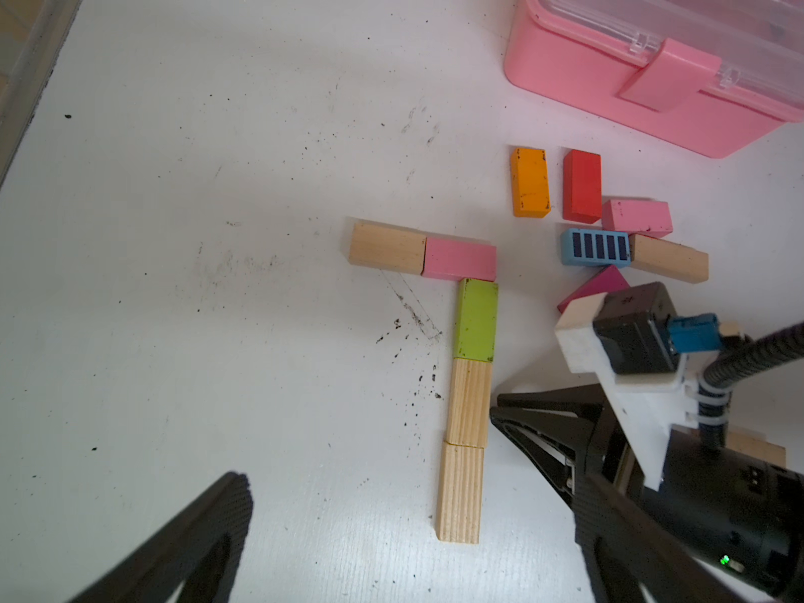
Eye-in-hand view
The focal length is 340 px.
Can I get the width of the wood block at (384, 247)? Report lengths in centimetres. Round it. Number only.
3
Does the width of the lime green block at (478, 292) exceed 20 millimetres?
Yes.
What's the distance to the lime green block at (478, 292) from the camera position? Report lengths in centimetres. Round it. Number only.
27
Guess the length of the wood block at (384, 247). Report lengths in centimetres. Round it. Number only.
6
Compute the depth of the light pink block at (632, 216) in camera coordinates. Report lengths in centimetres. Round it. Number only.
30
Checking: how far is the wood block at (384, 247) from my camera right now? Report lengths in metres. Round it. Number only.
0.27
